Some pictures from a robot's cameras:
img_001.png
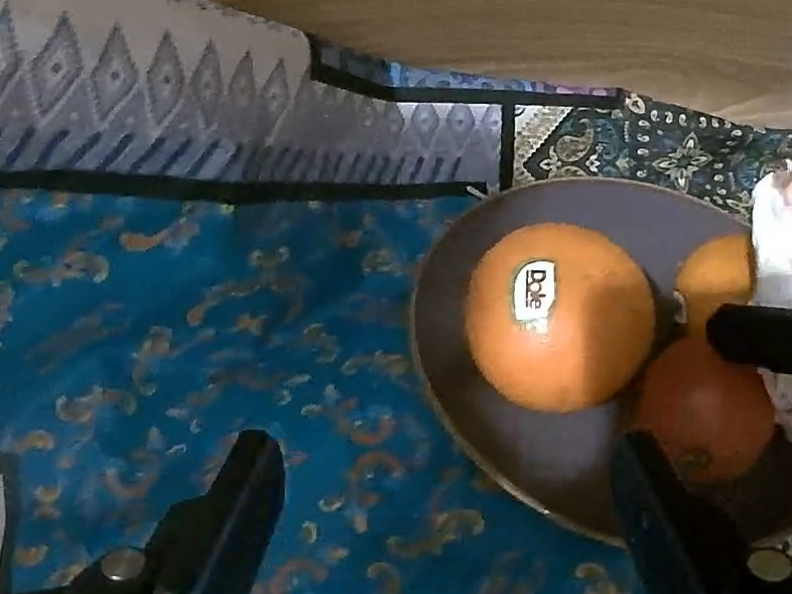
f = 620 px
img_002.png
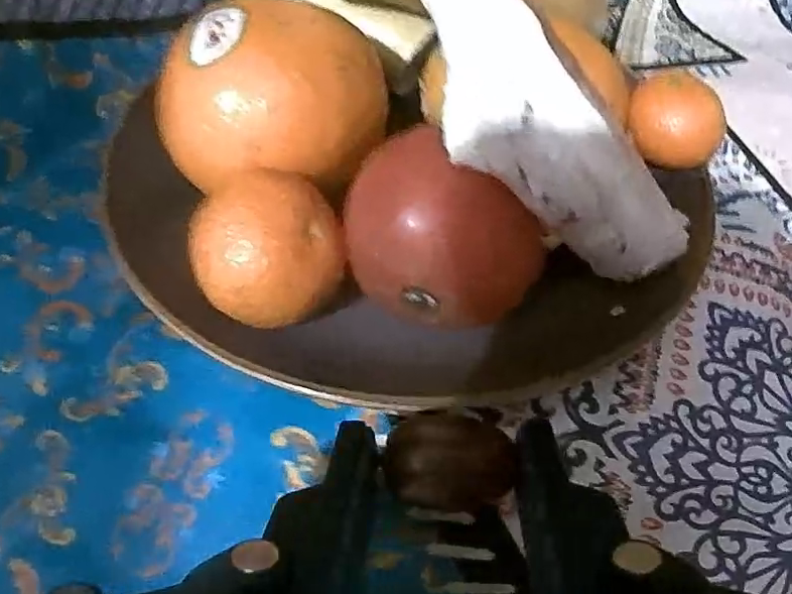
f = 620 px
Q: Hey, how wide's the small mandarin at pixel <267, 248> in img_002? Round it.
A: About 4 centimetres.
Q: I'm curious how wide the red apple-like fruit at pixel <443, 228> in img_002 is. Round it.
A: About 5 centimetres.
